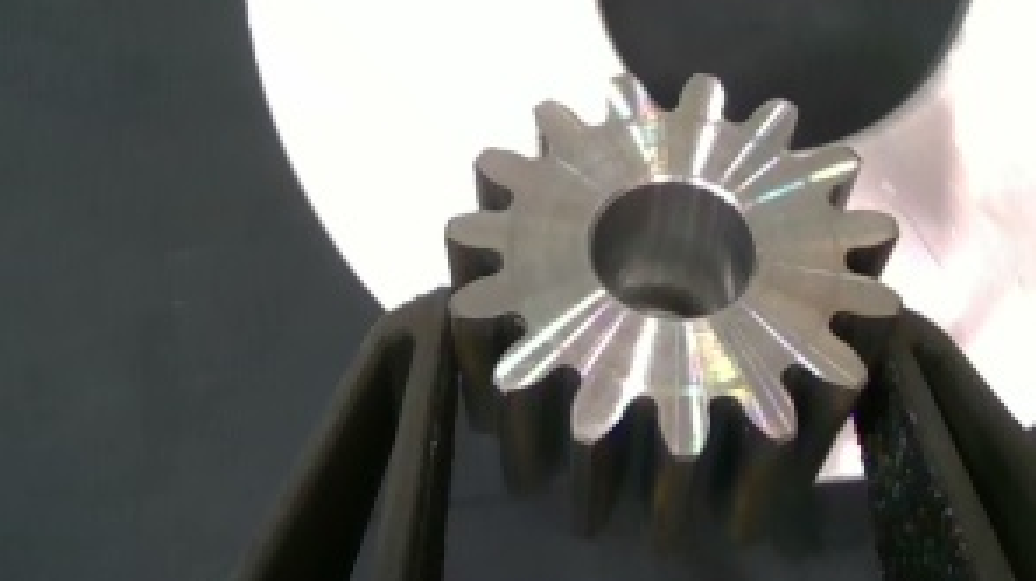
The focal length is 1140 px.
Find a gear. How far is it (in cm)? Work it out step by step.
Pixel: (747, 320)
Edge pixels: (453, 306), (897, 306)
Apparent size = 897 - 453 = 444 px
True size ≈ 4.2 cm
Distance from the camera = focal length * true size / apparent size = 1140 * 4.2 / 444 = 10.8 cm
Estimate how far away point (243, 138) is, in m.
0.156
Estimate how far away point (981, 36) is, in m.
0.143
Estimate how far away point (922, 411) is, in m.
0.099
